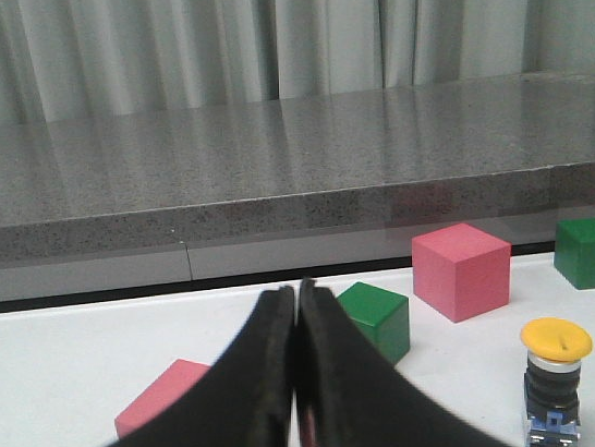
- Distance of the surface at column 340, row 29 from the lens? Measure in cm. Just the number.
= 105.6
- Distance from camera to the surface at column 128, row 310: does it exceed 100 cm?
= no
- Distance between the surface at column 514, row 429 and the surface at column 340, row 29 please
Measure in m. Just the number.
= 0.872
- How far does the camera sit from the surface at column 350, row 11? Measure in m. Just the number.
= 1.041
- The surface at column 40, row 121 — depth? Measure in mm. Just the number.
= 1096
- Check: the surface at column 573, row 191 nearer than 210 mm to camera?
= no
